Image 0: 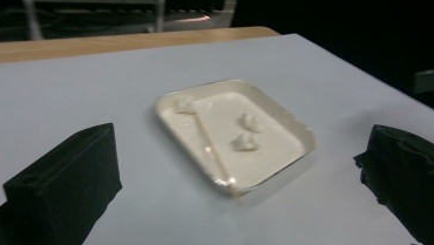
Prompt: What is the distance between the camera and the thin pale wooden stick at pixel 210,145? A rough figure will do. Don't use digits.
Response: twenty-eight centimetres

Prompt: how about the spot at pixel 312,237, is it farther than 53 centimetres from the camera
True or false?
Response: false

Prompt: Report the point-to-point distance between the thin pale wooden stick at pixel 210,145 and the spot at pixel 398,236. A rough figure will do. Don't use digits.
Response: twenty centimetres

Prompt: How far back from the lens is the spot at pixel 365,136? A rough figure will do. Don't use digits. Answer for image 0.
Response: thirty-six centimetres

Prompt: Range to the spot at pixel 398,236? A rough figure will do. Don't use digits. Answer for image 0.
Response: twenty-four centimetres

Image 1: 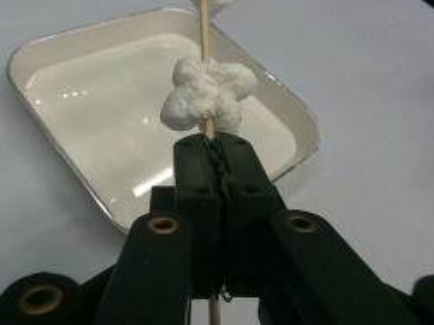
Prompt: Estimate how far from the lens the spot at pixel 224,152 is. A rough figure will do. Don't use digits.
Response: nine centimetres

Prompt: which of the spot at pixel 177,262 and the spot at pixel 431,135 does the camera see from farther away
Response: the spot at pixel 431,135

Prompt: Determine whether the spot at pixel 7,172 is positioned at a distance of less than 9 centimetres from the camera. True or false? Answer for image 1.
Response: false

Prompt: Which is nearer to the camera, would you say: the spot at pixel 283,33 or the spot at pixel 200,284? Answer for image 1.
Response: the spot at pixel 200,284

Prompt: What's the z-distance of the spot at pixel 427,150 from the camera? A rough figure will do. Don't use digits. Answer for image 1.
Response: thirty centimetres

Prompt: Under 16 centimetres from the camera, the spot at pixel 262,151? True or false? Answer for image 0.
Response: false

